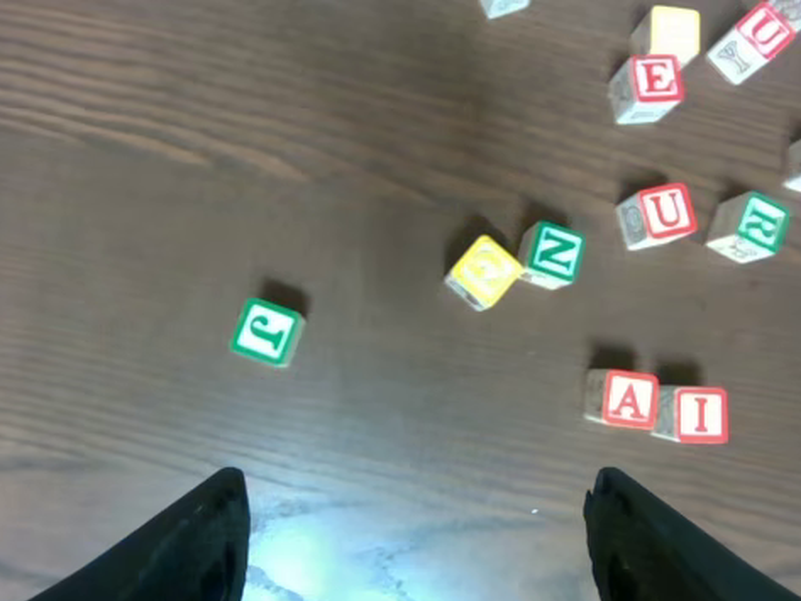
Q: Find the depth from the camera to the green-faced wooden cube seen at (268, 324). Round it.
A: 29 centimetres
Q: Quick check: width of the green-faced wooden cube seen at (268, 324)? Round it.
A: 3 centimetres
